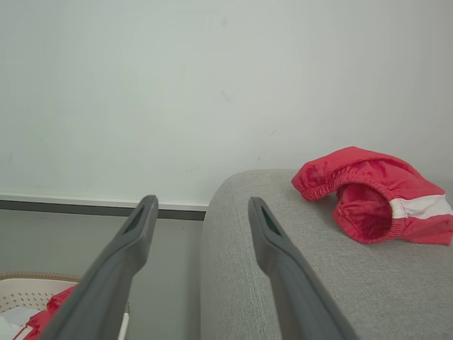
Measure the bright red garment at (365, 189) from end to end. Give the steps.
Actual size ≈ 17.1 cm
Endpoints: (322, 157), (437, 243)
Apparent size = √((437 - 322)² + (243 - 157)²) = 144 px
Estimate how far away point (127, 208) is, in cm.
80.5
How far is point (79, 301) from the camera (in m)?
0.060
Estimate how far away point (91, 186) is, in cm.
75.3
